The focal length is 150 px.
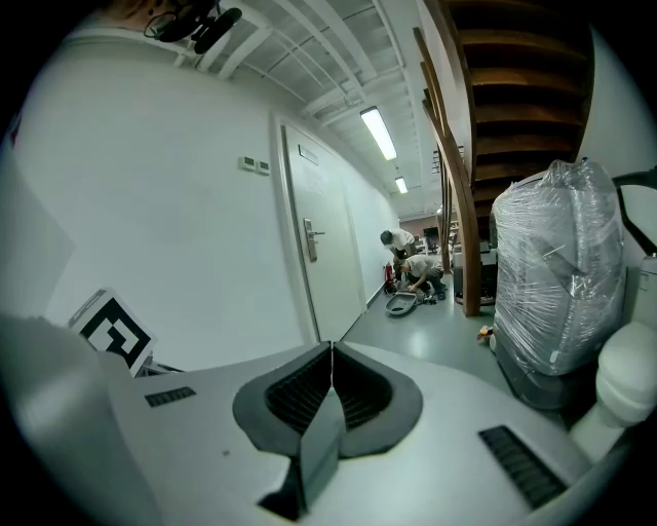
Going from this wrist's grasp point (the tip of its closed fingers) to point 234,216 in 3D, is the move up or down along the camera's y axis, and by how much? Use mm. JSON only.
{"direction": "up", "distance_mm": 301}

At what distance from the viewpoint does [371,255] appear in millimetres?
2532

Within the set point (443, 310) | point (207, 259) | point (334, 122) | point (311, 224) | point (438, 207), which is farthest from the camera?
point (438, 207)

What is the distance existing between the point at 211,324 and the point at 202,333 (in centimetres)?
6.0

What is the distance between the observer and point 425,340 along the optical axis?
118.1 cm

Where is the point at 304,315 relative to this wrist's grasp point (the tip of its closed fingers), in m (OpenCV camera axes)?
(-0.176, 0.344, 1.003)

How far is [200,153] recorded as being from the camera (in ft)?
1.87

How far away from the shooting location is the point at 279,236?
39.51 inches

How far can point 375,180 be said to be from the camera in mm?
3594

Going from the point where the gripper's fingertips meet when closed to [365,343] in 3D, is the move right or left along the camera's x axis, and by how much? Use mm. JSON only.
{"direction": "right", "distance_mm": 360}

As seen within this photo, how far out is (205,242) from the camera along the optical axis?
61.1cm

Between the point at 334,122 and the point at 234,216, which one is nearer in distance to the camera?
the point at 234,216

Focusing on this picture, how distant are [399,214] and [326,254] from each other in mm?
4272

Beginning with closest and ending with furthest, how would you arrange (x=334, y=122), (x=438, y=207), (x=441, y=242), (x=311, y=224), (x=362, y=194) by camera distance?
(x=311, y=224), (x=334, y=122), (x=362, y=194), (x=441, y=242), (x=438, y=207)

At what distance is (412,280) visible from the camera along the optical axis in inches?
91.32

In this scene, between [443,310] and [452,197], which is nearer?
[443,310]

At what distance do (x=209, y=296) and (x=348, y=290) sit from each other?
4.517 feet

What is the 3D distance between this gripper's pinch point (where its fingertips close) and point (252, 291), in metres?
0.82

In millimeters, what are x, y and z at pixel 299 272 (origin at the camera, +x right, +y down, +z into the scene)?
(-215, 75, 1103)

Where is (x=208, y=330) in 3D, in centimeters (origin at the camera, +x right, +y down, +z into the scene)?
(-54.9, 31.1, 57.4)

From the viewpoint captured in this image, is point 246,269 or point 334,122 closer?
point 246,269

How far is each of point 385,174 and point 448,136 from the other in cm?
263.7

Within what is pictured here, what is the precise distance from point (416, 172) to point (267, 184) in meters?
4.25

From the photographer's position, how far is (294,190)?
44.18 inches

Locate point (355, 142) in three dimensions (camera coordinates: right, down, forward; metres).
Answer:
(0.465, -2.104, 2.312)

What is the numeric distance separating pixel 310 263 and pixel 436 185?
4717 millimetres

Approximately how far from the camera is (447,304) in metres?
1.71
